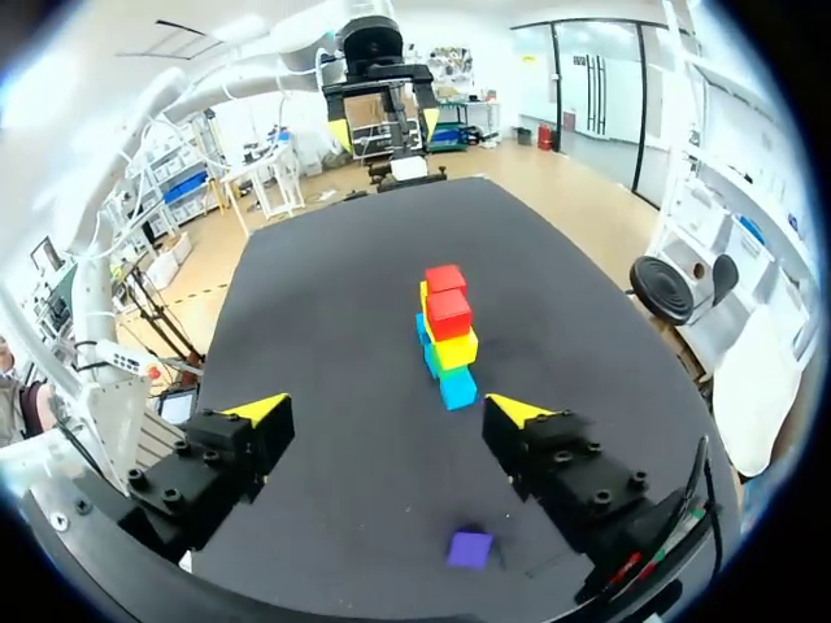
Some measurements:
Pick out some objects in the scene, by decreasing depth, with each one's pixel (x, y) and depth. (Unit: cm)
white storage bin: [314, 168]; 368.8 cm
black trash can: [525, 135]; 354.4 cm
red fire extinguisher: [544, 133]; 329.1 cm
white storage bin: [182, 249]; 240.1 cm
blue cube: [431, 361]; 29.2 cm
blue cube: [458, 390]; 25.5 cm
red cube: [444, 278]; 24.0 cm
yellow cube: [461, 351]; 22.7 cm
red cube: [449, 316]; 21.0 cm

